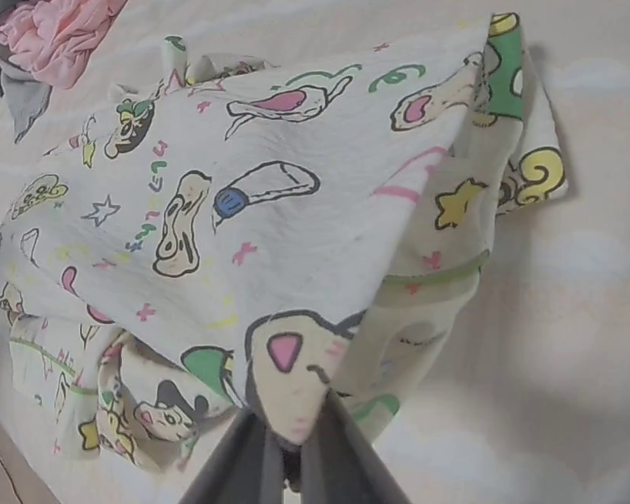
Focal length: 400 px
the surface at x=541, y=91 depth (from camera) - 13 centimeters
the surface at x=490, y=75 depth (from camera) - 12 centimeters
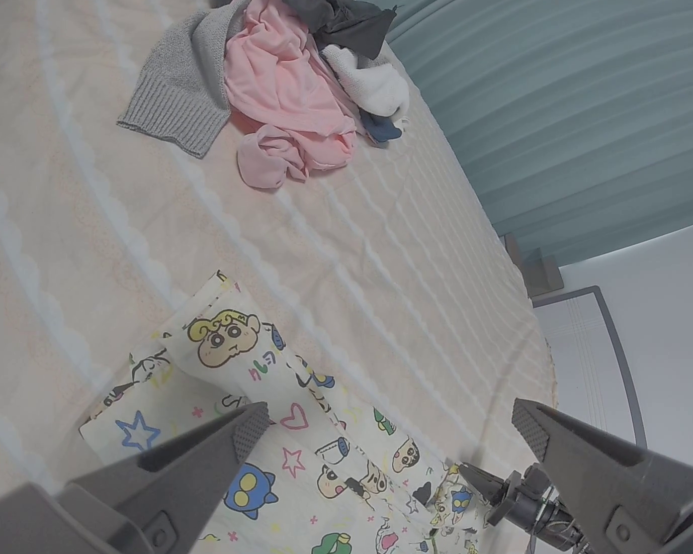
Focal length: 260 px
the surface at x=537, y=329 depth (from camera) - 86 centimeters
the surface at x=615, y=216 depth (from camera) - 104 centimeters
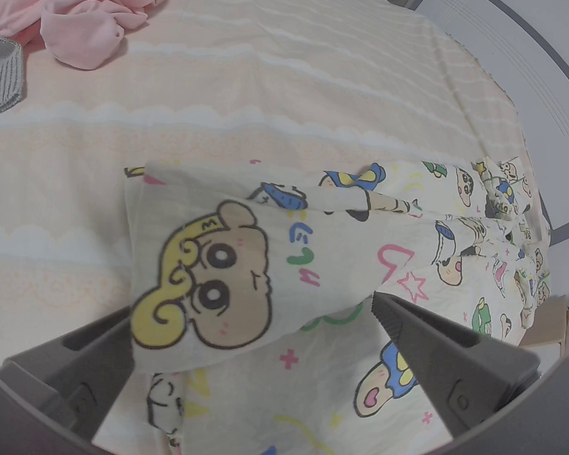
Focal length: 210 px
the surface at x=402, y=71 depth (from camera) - 28 centimeters
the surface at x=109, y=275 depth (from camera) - 7 centimeters
